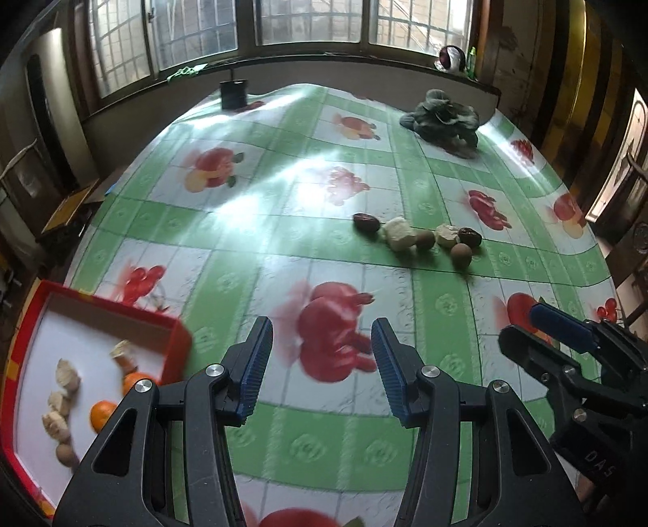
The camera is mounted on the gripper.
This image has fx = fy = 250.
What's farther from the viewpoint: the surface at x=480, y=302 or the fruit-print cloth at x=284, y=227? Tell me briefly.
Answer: That's the fruit-print cloth at x=284, y=227.
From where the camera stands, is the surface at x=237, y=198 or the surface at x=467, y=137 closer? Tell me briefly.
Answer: That's the surface at x=237, y=198.
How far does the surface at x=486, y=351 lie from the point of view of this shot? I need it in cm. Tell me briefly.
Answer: The surface at x=486, y=351 sits about 17.5 cm away.
